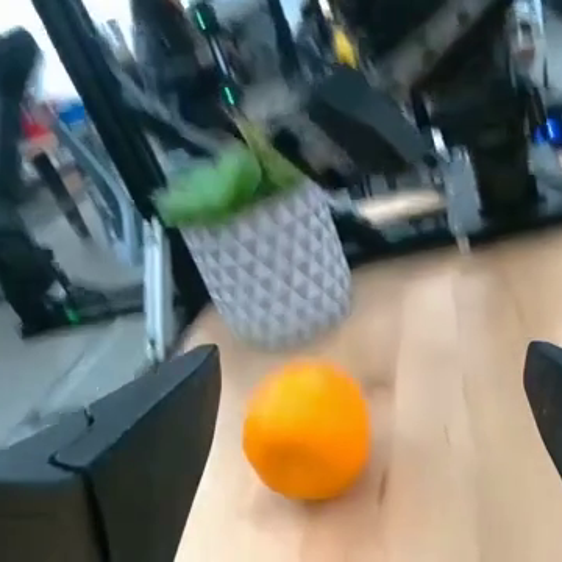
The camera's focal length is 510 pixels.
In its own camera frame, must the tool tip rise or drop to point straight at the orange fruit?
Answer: down
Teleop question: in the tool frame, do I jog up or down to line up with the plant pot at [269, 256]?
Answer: down
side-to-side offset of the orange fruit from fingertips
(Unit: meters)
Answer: 0.023 left
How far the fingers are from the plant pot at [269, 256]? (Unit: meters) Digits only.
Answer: 0.308
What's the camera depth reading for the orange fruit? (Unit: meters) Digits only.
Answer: 0.268
